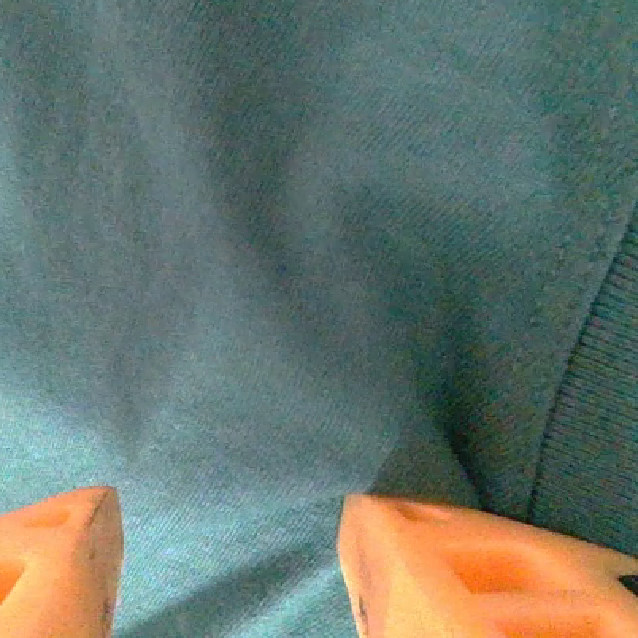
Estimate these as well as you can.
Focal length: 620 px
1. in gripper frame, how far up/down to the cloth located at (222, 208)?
up 4.3 centimetres
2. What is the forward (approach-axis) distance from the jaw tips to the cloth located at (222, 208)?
1.4 centimetres
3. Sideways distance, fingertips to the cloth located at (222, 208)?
left 0.2 centimetres
